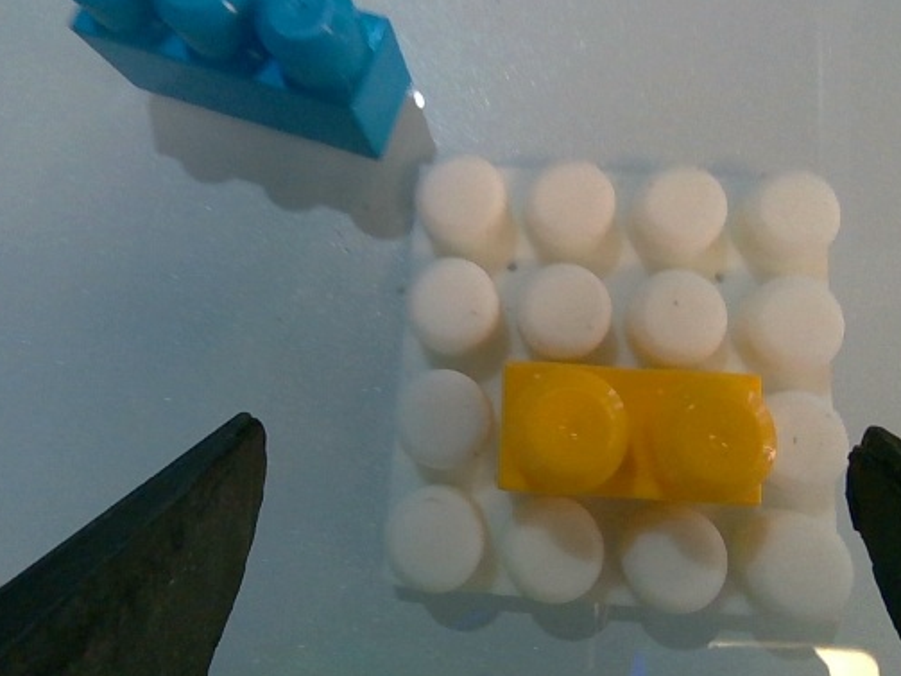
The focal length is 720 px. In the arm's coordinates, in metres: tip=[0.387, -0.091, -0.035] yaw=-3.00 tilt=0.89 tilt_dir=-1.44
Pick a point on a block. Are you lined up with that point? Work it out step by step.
Block: pixel (634, 431)
Going straight down, the gripper lands at: (515, 492)
Gap right in the picture ≈ 0.027 m
Gap up in the picture ≈ 0.013 m
Picture right, in the arm's axes = (cos(yaw), sin(yaw)) = (cos(-3.00), sin(-3.00)) = (-0.990, -0.141)
Picture up, in the arm's axes = (-sin(yaw), cos(yaw)) = (0.141, -0.990)
Move = gap right * picture right + gap up * picture up = 0.027 * (-0.990, -0.141) + 0.013 * (0.141, -0.990) = (-0.025, -0.017) m
New position = tip + move = (0.387, -0.091) + (-0.025, -0.017) = (0.362, -0.108) m
Distance to move = sqrt((-0.025)^2 + (-0.017)^2) = 0.030 m
Lined up (within 0.02 m)? 0.030 >= 0.02, so no
